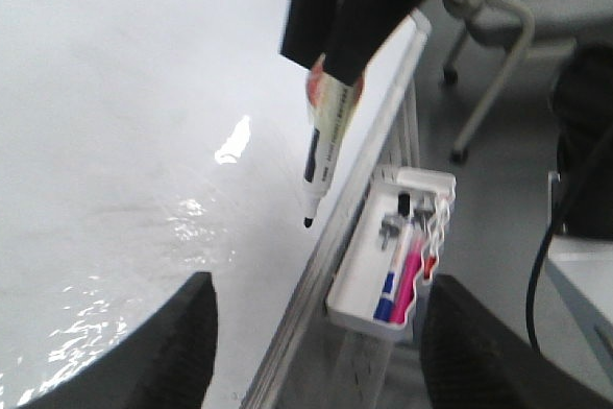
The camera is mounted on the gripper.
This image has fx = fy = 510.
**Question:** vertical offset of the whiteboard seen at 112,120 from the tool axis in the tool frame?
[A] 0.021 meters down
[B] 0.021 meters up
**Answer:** A

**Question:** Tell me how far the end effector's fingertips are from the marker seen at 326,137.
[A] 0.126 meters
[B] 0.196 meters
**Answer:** A

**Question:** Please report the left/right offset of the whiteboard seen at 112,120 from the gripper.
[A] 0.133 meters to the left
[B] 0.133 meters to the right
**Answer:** A

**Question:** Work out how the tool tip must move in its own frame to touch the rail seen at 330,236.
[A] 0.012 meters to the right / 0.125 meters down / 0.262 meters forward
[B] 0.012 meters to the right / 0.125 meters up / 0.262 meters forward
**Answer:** A

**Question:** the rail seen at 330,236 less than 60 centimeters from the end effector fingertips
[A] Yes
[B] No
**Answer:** A

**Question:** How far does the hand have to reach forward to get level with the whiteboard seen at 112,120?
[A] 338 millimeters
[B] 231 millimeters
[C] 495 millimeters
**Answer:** B

